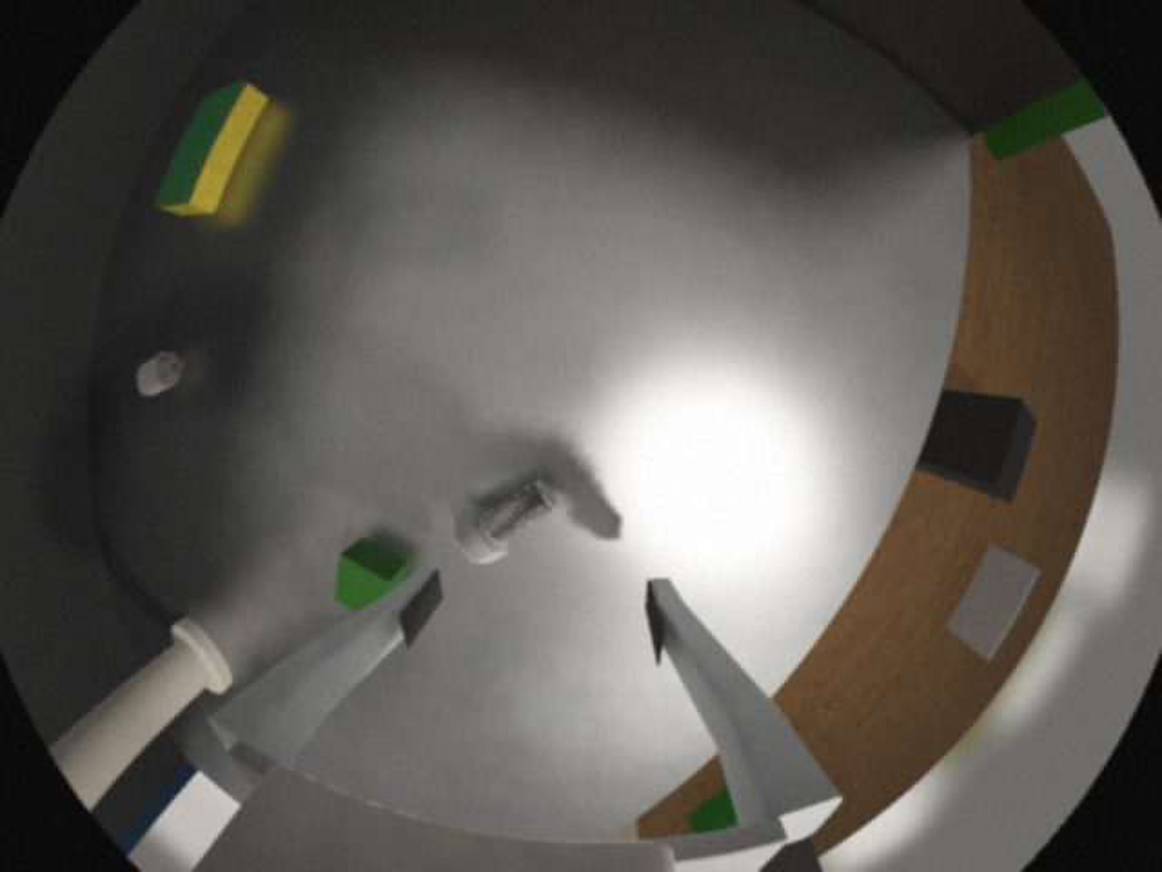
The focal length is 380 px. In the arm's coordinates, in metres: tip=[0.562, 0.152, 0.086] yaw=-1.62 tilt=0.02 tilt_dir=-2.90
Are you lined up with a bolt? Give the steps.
Bolt: pixel (500, 522)
Spot straight below the gripper: (550, 546)
Gap right in the image ≈ -0.020 m
Gap up in the image ≈ 0.020 m
Image right, in the arm's axes = (cos(yaw), sin(yaw)) = (cos(-1.62), sin(-1.62)) = (-0.049, -0.999)
Image up, in the arm's axes = (-sin(yaw), cos(yaw)) = (0.999, -0.049)
Move = gap right × image right + gap up × image up = -0.020 × (-0.049, -0.999) + 0.020 × (0.999, -0.049) = (0.021, 0.019) m
New position = tip + move = (0.562, 0.152) + (0.021, 0.019) = (0.583, 0.171) m
Length of the move = √(0.021² + 0.019²) = 0.028 m
Lined up (within 0.02 m)? 0.028 ≥ 0.02, so no
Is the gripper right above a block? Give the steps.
Block: pixel (367, 574)
Spot straight below the gripper: (550, 546)
Gap right in the image ≈ -0.093 m
Gap up in the image ≈ -0.014 m
Image right, in the arm's axes = (cos(yaw), sin(yaw)) = (cos(-1.62), sin(-1.62)) = (-0.049, -0.999)
Image up, in the arm's axes = (-sin(yaw), cos(yaw)) = (0.999, -0.049)
Move = gap right × image right + gap up × image up = -0.093 × (-0.049, -0.999) + (-0.014) × (0.999, -0.049) = (-0.009, 0.094) m
New position = tip + move = (0.562, 0.152) + (-0.009, 0.094) = (0.553, 0.246) m
Length of the move = √((-0.009)² + 0.094²) = 0.094 m
Lined up (within 0.02 m)? 0.094 ≥ 0.02, so no
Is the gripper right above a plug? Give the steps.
Plug: pixel (158, 373)
Spot straight below the gripper: (550, 546)
Gap right in the image ≈ -0.296 m
Gap up in the image ≈ 0.104 m
Image right, in the arm's axes = (cos(yaw), sin(yaw)) = (cos(-1.62), sin(-1.62)) = (-0.049, -0.999)
Image up, in the arm's axes = (-sin(yaw), cos(yaw)) = (0.999, -0.049)
Move = gap right × image right + gap up × image up = -0.296 × (-0.049, -0.999) + 0.104 × (0.999, -0.049) = (0.118, 0.291) m
New position = tip + move = (0.562, 0.152) + (0.118, 0.291) = (0.680, 0.443) m
Length of the move = √(0.118² + 0.291²) = 0.314 m
Lined up (within 0.02 m)? 0.314 ≥ 0.02, so no
